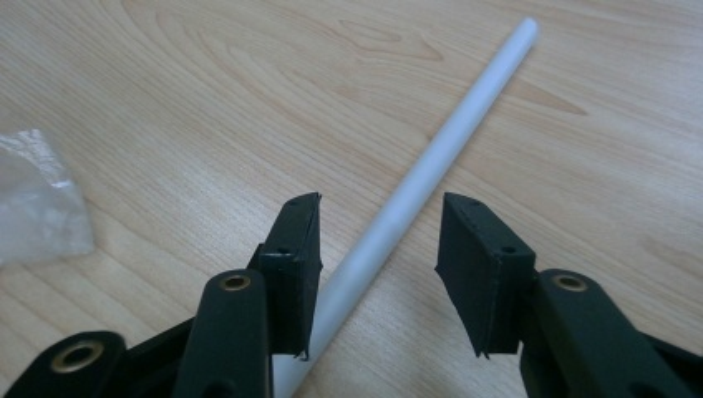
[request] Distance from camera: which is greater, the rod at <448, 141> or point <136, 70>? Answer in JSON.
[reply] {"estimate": "point <136, 70>"}
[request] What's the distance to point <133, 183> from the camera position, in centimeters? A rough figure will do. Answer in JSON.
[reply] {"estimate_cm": 15}
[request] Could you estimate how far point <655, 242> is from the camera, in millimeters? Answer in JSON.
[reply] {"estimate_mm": 132}
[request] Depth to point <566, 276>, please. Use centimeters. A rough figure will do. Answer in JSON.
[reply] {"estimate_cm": 7}
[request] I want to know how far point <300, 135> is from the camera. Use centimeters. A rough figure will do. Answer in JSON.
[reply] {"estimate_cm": 16}
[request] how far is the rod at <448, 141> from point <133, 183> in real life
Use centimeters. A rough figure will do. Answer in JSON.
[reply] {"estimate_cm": 13}
